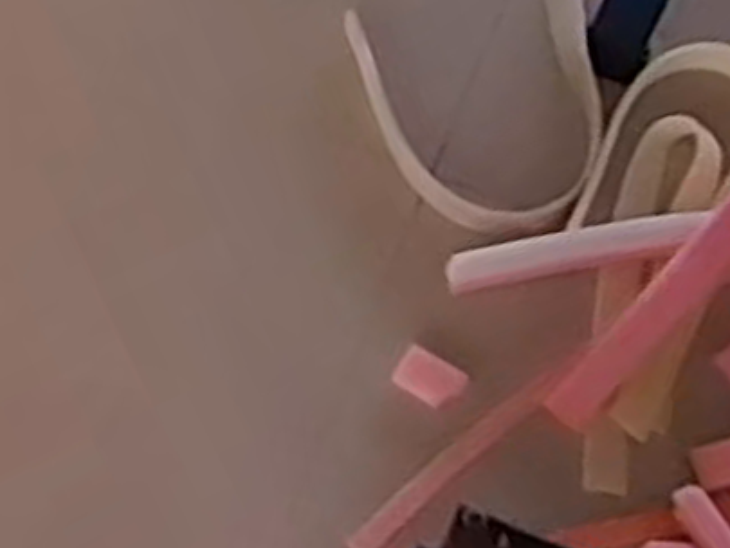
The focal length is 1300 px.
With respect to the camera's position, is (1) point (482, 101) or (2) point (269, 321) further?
(1) point (482, 101)

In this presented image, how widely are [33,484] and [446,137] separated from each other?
0.79 meters

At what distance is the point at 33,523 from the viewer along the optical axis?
5.066 feet

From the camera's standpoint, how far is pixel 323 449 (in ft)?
5.19

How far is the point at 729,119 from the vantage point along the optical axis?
1878 mm

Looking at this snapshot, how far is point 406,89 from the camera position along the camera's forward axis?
6.506 feet

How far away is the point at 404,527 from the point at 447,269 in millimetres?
329

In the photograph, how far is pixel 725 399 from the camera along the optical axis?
1663 mm

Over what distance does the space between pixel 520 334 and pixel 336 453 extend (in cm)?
27.6

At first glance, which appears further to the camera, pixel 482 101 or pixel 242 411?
pixel 482 101

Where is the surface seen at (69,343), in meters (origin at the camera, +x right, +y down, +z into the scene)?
(-0.357, 0.084, 1.546)

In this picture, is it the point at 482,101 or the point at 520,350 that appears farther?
the point at 482,101

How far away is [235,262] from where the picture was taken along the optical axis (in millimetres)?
1593

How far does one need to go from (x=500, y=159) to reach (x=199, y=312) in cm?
54.4

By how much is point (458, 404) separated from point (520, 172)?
404mm

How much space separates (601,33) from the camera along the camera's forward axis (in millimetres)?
1827

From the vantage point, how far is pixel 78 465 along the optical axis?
1.56 meters

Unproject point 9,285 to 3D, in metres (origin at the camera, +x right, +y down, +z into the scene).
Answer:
(-0.429, 0.015, 1.540)

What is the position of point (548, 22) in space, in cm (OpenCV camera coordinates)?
(26.2, -36.2, 190.4)

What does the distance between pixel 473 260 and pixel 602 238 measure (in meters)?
0.16

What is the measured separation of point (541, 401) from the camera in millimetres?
1627
